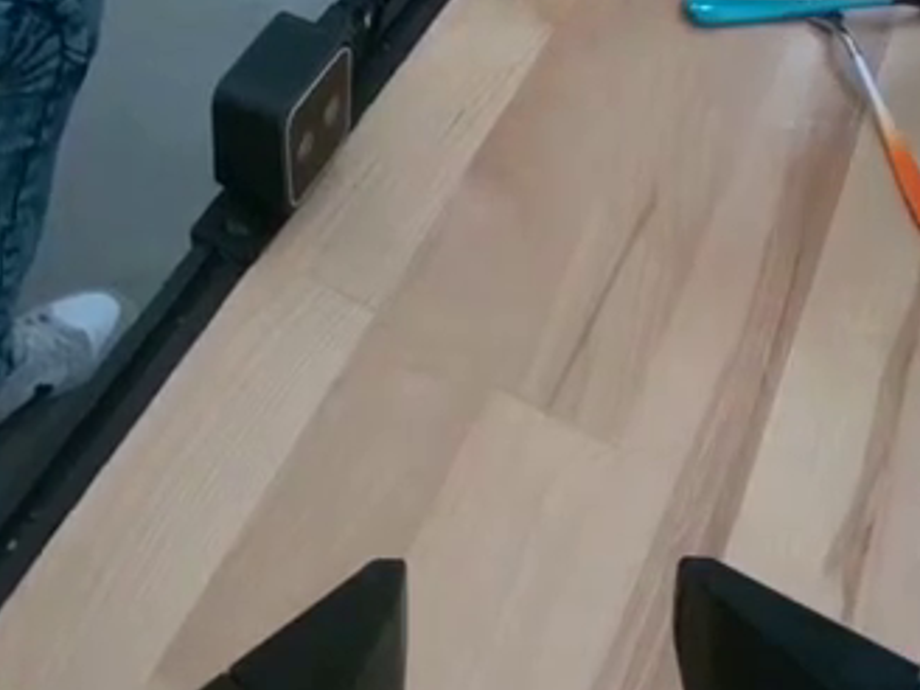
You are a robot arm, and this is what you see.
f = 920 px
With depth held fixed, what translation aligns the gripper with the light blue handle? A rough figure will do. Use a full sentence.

To face the light blue handle head-on, the hand should translate 11 cm to the right and 9 cm up.

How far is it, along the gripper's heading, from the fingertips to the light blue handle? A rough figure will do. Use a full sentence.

Ignoring sideways offset, the light blue handle is ahead of the fingertips along the approach axis by 37 cm.

